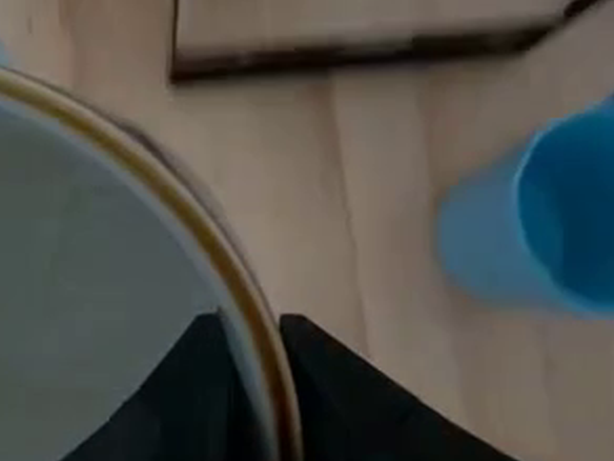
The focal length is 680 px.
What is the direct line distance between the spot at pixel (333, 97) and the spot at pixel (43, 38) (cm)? 16.0
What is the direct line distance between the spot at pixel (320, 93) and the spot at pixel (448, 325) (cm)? 14.2
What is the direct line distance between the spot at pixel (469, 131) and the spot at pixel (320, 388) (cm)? 33.6
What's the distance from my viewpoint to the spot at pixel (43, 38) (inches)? 13.7
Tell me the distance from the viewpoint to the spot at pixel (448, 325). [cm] 37.9
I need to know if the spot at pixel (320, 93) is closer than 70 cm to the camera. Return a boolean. True
